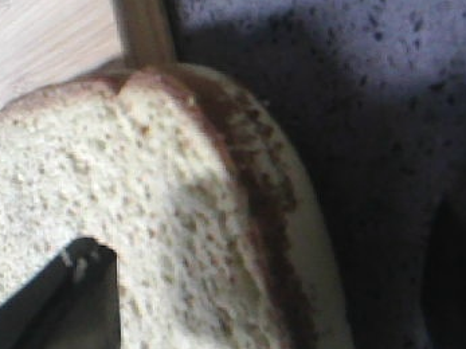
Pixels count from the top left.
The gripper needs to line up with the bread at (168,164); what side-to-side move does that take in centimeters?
Something like 2.0 centimetres left.
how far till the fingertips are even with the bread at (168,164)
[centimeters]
That'd be 1.9 centimetres.
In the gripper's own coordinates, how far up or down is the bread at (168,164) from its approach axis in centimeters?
I'd say 1.3 centimetres up.
